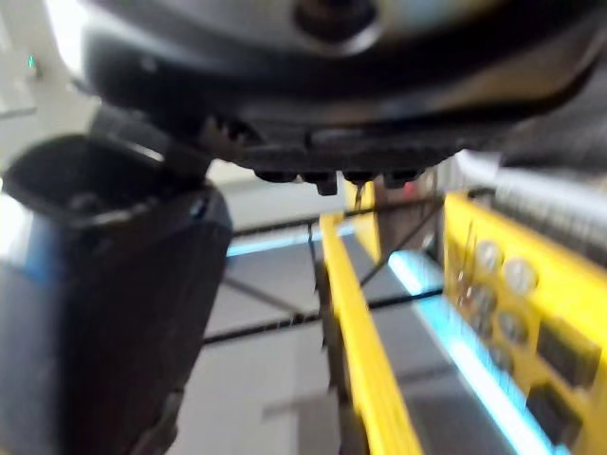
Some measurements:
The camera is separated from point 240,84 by 4.8 cm.
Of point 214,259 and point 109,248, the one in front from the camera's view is point 109,248.
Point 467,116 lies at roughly 5.3 cm from the camera.
